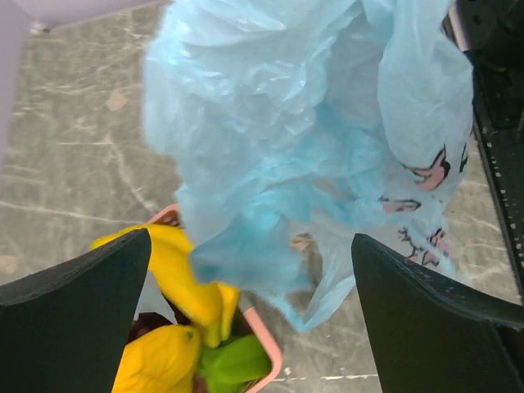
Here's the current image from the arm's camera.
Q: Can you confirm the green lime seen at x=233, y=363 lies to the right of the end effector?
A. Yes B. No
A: B. No
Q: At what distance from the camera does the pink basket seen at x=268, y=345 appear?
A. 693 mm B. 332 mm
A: B. 332 mm
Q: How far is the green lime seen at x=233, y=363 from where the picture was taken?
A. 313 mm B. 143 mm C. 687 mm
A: A. 313 mm
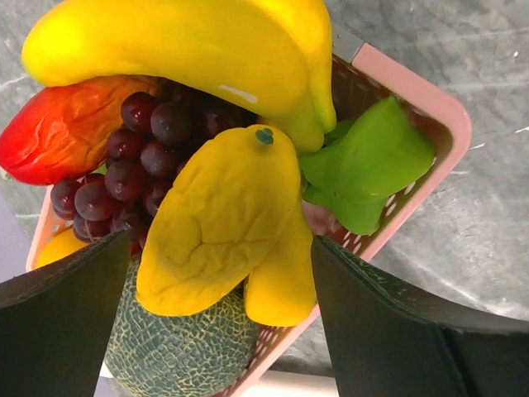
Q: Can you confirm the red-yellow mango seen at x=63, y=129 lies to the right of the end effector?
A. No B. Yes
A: A. No
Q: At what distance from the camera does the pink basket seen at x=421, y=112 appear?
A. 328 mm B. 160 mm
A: B. 160 mm
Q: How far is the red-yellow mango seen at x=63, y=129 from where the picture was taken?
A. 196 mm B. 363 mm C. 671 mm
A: A. 196 mm
